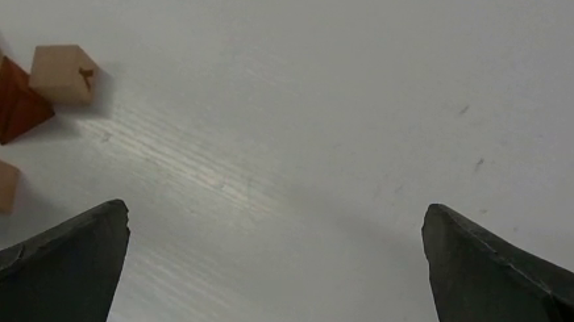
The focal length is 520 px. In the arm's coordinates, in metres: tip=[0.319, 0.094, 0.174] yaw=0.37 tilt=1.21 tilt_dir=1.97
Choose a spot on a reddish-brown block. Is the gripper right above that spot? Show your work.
Reddish-brown block: at (20, 108)
Where the gripper would land: (311, 274)
Gap right in the image ≈ -0.183 m
Gap up in the image ≈ 0.102 m
Image right, in the arm's axes = (cos(yaw), sin(yaw)) = (cos(0.37), sin(0.37)) = (0.932, 0.362)
Image up, in the arm's axes = (-sin(yaw), cos(yaw)) = (-0.362, 0.932)
Move = gap right · image right + gap up · image up = -0.183 · (0.932, 0.362) + 0.102 · (-0.362, 0.932) = (-0.207, 0.029) m
Goal = tip + move = (0.319, 0.094) + (-0.207, 0.029) = (0.112, 0.123) m
Length of the move = √((-0.207)² + 0.029²) = 0.209 m
Lined up (within 0.02 m)? 0.209 ≥ 0.02, so no
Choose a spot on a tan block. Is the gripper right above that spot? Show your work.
Tan block: at (63, 74)
Where the gripper would land: (311, 274)
Gap right in the image ≈ -0.153 m
Gap up in the image ≈ 0.122 m
Image right, in the arm's axes = (cos(yaw), sin(yaw)) = (cos(0.37), sin(0.37)) = (0.932, 0.362)
Image up, in the arm's axes = (-sin(yaw), cos(yaw)) = (-0.362, 0.932)
Move = gap right · image right + gap up · image up = -0.153 · (0.932, 0.362) + 0.122 · (-0.362, 0.932) = (-0.187, 0.058) m
Goal = tip + move = (0.319, 0.094) + (-0.187, 0.058) = (0.132, 0.152) m
Length of the move = √((-0.187)² + 0.058²) = 0.196 m
Lined up (within 0.02 m)? 0.196 ≥ 0.02, so no
